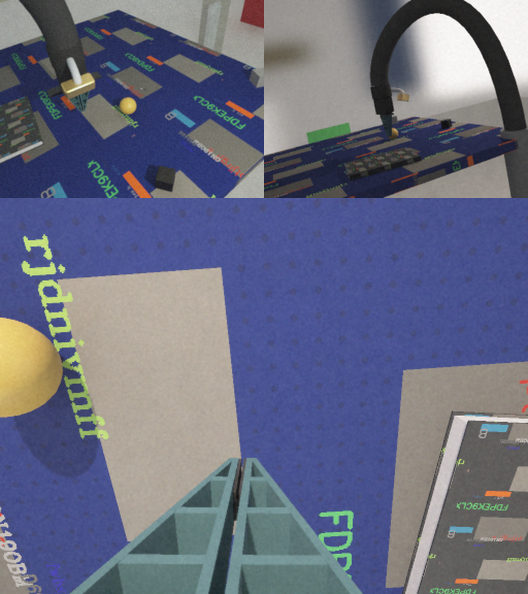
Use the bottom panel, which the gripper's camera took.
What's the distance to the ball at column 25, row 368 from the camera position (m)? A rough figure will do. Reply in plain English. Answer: The ball at column 25, row 368 appears at a camera distance of 0.11 meters.
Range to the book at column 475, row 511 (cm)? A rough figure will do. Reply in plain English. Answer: The z-distance from the camera to the book at column 475, row 511 is 16 centimeters.
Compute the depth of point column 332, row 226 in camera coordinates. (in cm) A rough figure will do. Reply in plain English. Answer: The estimated depth of point column 332, row 226 from the camera is 13 centimeters.
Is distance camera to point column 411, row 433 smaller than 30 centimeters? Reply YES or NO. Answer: YES
